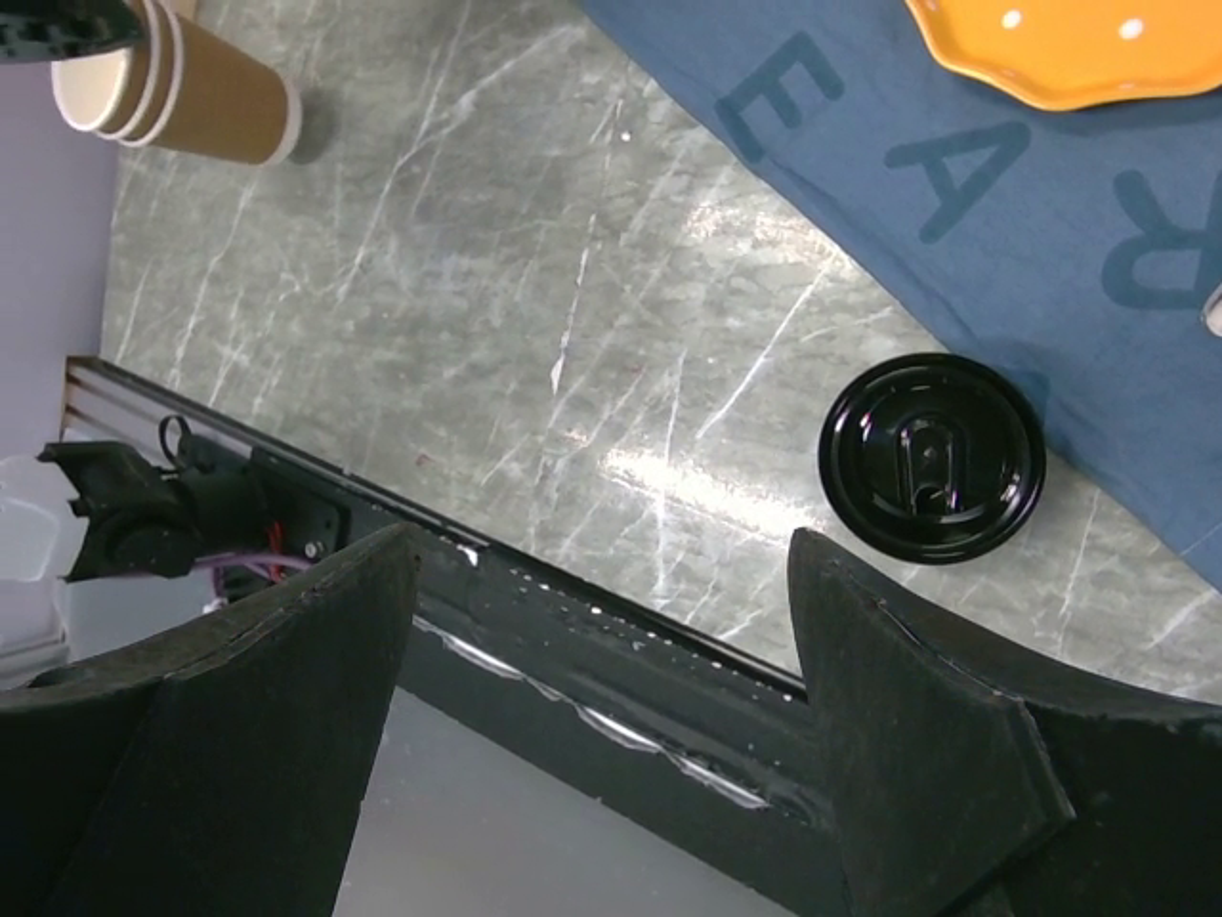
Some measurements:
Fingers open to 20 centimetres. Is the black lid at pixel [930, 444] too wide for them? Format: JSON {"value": false}
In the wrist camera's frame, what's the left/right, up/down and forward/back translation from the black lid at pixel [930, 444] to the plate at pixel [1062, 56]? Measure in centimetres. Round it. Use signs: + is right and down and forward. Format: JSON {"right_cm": 5, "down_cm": -16, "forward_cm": -2}
